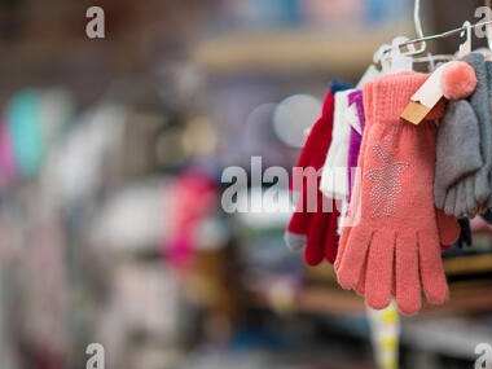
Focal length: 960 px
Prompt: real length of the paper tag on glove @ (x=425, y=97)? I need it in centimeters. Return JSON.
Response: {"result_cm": 6.2}

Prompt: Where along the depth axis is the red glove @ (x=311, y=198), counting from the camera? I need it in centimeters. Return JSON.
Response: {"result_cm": 99.8}

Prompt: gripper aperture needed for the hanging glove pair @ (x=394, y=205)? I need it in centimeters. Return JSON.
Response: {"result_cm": 9.7}

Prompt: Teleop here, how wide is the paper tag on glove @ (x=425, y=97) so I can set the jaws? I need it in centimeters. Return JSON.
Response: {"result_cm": 2.1}

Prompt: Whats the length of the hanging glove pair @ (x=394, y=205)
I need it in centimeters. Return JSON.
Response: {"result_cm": 21.9}

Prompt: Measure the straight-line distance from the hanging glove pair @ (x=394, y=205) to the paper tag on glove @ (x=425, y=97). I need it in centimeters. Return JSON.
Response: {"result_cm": 10.4}

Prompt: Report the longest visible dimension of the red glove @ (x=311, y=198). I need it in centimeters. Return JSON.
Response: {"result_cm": 17.9}

